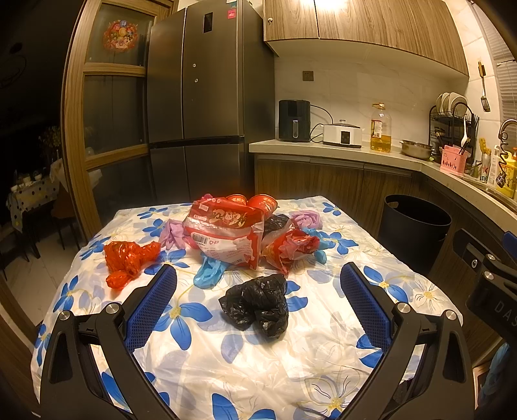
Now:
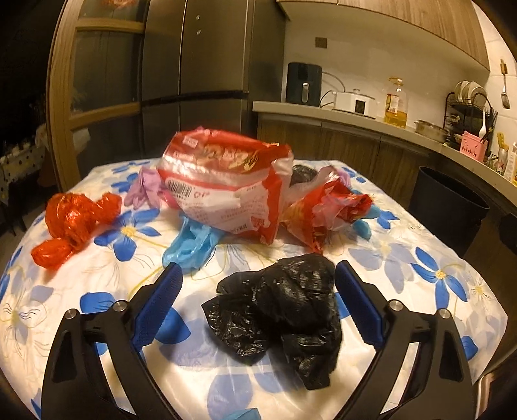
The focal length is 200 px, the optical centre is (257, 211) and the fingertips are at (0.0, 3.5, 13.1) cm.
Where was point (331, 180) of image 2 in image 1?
[290, 230]
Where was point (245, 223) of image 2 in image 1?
[241, 258]
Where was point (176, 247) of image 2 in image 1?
[201, 274]
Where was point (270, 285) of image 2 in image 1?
[249, 288]
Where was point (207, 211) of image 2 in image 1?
[218, 252]
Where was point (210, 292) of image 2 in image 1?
[222, 295]
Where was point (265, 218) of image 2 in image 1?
[251, 255]
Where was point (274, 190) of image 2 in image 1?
[254, 240]
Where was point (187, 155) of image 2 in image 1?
[202, 217]
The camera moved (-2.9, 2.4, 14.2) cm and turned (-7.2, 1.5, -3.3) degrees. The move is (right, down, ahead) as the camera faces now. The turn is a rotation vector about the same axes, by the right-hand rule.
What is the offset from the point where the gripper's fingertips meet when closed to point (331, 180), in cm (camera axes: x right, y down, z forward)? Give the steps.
Same point in image 1: (290, 230)
Lens distortion: too large to triangulate
Estimated depth ≈ 18.9 cm
Right of the camera ≈ 7.5 cm
Down from the camera ≈ -3.2 cm
Offset = (right, down, depth) - fingertips = (7.5, -3.2, 18.9) - (0.0, 3.5, 13.1) = (7.5, -6.7, 5.8) cm
Is that point where the fingertips would close? no
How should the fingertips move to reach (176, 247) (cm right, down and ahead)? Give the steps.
Same point in image 1: (201, 274)
Lens distortion: small
With the camera's turn undone = (201, 274) rotated by (7.2, -1.5, 3.3) degrees = (194, 244)
Shift in x = 194 - 176 = 18 px
Pixels from centre = 194 - 257 = -63 px
Depth = (focal length · move right - pixels from centre · move ahead) / shift = (200 · (-2.9) - (-63) · 14.2) / 18 = (-580 - (-894.6)) / 18 = 314.6 / 18 = 17.5 cm
Right of the camera ≈ -7.6 cm
Down from the camera ≈ 3.4 cm
Offset = (right, down, depth) - fingertips = (-7.6, 3.4, 17.5) - (0.0, 3.5, 13.1) = (-7.6, -0.1, 4.4) cm
Is that point where the fingertips would close? no
